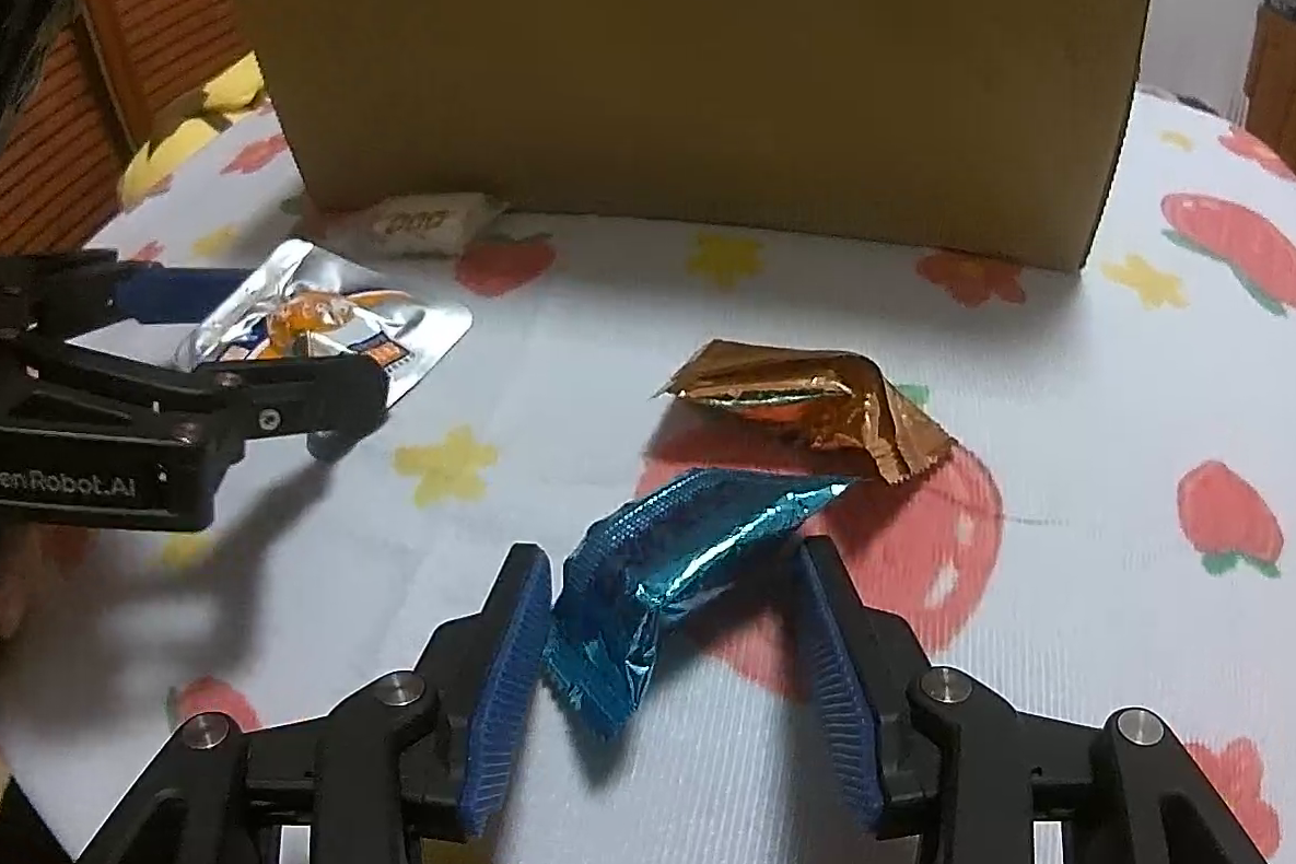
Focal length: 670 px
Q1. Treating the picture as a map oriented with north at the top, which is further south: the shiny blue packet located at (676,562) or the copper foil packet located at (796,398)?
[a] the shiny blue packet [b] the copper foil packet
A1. a

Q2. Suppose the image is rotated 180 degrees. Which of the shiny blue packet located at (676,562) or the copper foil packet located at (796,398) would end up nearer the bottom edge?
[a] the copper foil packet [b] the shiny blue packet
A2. a

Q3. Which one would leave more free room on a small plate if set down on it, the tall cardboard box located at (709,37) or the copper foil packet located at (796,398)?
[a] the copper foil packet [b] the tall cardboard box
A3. a

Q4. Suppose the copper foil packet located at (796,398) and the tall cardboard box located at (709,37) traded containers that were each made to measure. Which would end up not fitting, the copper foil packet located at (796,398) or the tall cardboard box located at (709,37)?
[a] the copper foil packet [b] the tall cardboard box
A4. b

